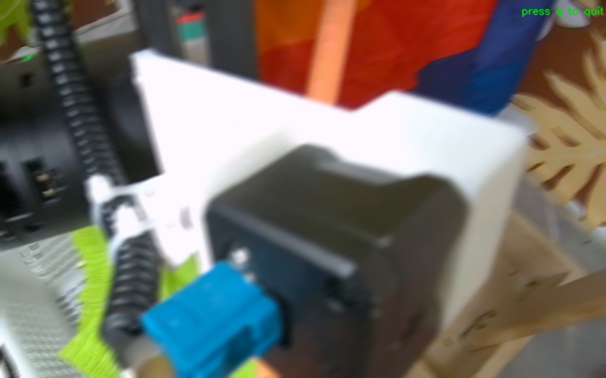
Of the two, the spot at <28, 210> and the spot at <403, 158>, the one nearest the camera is the spot at <403, 158>.
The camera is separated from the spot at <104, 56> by 11.7 centimeters.
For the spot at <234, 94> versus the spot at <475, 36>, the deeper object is the spot at <475, 36>.
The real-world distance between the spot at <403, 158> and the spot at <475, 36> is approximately 39.2 centimeters.
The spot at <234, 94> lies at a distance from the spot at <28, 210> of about 7.8 centimeters.
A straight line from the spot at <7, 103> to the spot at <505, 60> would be 45.4 centimeters long.
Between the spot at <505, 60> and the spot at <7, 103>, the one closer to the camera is the spot at <7, 103>.
